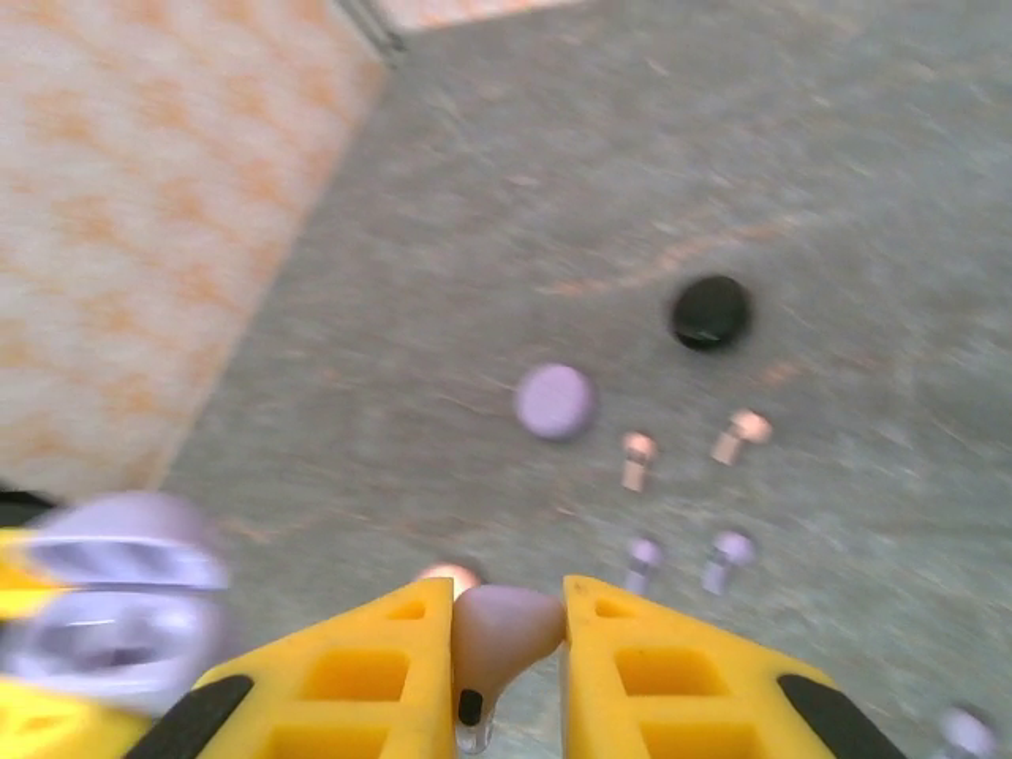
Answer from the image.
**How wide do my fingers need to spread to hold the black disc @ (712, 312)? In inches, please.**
1.8

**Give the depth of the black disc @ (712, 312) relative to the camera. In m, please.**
0.364

